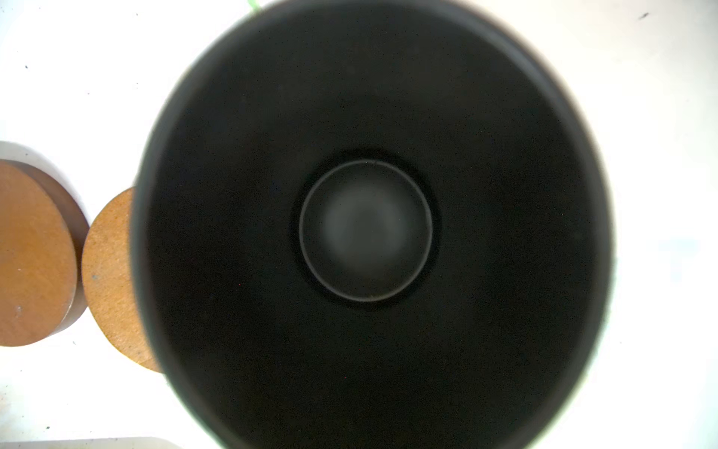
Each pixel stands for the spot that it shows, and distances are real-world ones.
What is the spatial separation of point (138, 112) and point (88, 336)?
141mm

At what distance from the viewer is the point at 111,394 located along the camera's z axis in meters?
0.172

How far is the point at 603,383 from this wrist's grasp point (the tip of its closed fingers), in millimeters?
162

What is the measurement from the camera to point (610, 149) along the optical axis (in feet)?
0.436

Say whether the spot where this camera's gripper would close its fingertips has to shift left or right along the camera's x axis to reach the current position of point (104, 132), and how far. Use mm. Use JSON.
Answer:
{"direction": "left", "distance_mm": 146}

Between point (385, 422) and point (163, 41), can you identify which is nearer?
point (385, 422)

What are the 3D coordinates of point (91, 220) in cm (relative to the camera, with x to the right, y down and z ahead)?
(-16.2, -1.0, 15.6)

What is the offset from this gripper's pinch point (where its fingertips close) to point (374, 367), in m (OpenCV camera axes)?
(0.009, -0.011, -0.012)

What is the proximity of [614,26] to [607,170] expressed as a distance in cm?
6.6

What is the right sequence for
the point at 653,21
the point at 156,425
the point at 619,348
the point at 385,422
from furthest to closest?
the point at 156,425 → the point at 619,348 → the point at 653,21 → the point at 385,422

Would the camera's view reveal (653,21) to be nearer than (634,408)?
Yes

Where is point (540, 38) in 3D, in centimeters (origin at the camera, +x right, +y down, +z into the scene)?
(9.6, -9.5, 12.9)

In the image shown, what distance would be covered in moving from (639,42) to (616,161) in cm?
5.4

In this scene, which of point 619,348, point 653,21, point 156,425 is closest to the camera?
point 653,21

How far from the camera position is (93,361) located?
0.556ft

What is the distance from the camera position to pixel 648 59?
0.127 meters

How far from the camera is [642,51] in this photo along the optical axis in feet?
0.414

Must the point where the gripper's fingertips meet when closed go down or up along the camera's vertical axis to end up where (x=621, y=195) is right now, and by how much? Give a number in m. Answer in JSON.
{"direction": "up", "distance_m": 0.072}

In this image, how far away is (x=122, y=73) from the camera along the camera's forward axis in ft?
0.474

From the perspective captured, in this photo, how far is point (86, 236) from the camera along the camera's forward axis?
15.1 cm

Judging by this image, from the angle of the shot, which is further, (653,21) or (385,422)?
(653,21)

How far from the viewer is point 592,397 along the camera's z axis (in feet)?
0.492

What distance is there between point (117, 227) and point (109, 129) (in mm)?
55

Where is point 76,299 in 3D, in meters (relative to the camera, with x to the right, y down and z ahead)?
(-0.168, 0.034, 0.153)

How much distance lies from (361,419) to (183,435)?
0.582 feet

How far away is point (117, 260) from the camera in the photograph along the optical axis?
0.480 feet

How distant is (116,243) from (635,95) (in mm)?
290
